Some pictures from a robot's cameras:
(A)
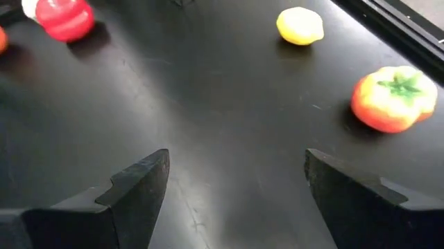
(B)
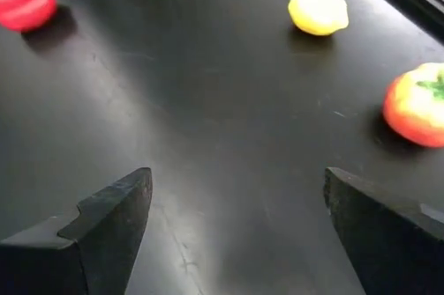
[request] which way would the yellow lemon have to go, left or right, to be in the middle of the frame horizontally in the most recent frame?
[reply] left
